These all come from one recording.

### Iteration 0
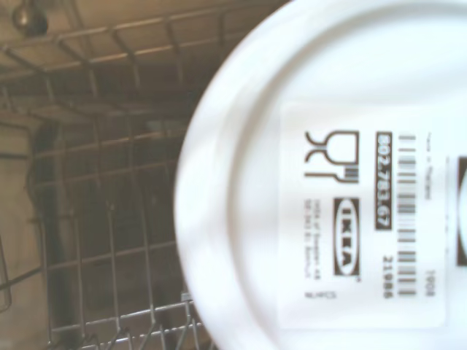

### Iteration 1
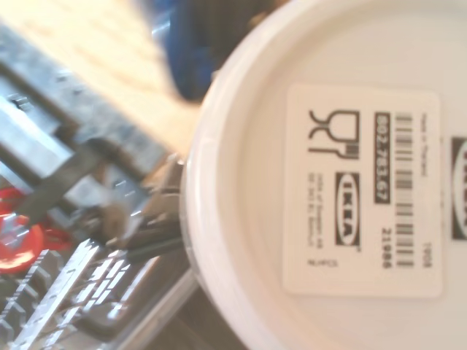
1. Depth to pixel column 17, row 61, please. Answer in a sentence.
Its depth is about 37.5 centimetres.
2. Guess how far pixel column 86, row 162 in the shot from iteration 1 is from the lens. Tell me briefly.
34.6 centimetres, roughly.
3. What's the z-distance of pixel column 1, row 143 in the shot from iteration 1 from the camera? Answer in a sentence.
It's roughly 37.0 centimetres from the lens.
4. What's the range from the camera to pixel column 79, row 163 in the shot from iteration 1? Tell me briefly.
34.3 centimetres, roughly.
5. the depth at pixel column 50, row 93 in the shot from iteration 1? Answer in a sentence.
Pixel column 50, row 93 in the shot from iteration 1 sits about 36.9 centimetres away.
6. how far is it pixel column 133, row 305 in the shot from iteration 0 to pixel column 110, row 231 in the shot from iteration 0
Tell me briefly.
~7.3 centimetres
